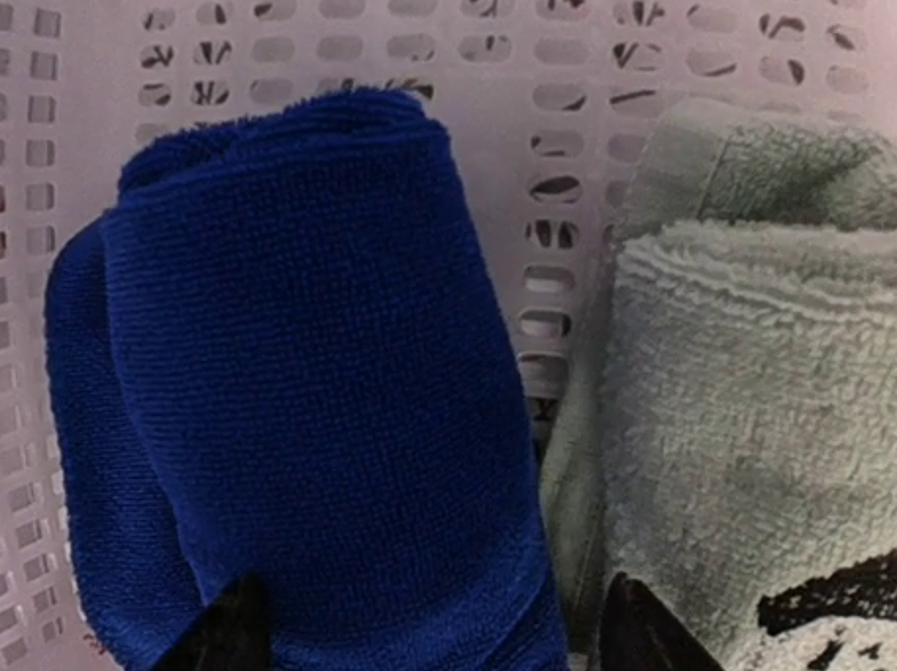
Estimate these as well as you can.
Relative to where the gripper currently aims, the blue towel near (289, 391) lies 2.0 cm to the left and 3.5 cm up.
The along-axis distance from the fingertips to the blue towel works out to 1.0 cm.
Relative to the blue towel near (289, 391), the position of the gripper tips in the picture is lower.
